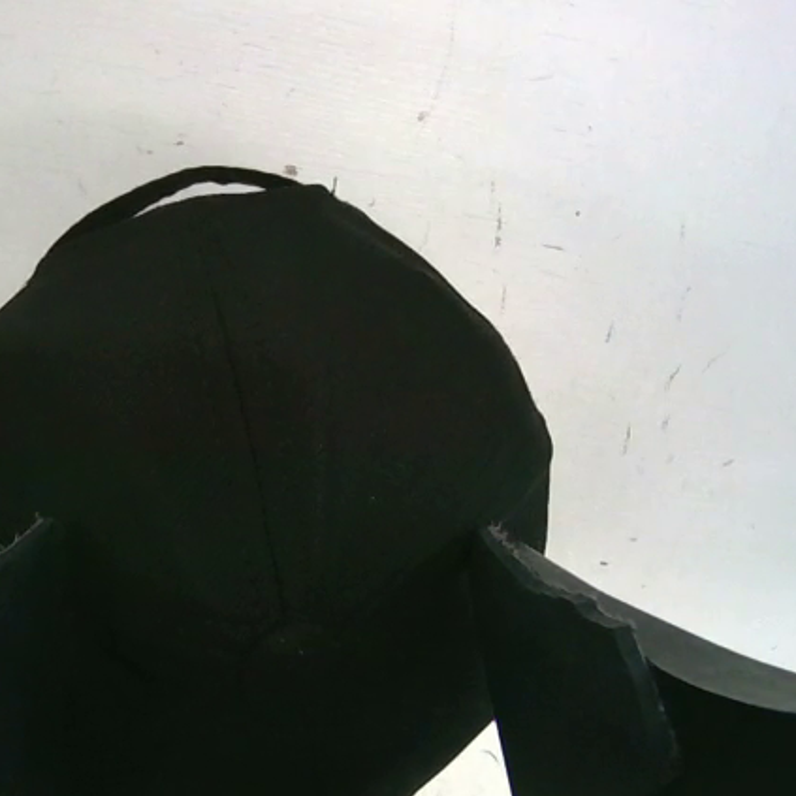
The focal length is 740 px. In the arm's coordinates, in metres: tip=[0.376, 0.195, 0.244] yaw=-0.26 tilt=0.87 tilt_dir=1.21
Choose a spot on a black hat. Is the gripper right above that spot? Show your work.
Black hat: at (271, 428)
Going straight down, the gripper lands at: (264, 544)
Error right in the picture ≈ 0.001 m
Error up in the picture ≈ 0.024 m
Picture right, in the arm's axes = (cos(yaw), sin(yaw)) = (cos(-0.26), sin(-0.26)) = (0.966, -0.257)
Picture up, in the arm's axes = (-sin(yaw), cos(yaw)) = (0.257, 0.966)
Move = error right × picture right + error up × picture up = 0.001 × (0.966, -0.257) + 0.024 × (0.257, 0.966) = (0.007, 0.023) m
Goal = tip + move = (0.376, 0.195) + (0.007, 0.023) = (0.383, 0.218) m
Length of the move = √(0.007² + 0.023²) = 0.024 m
Lined up (within 0.02 m)? 0.024 ≥ 0.02, so no
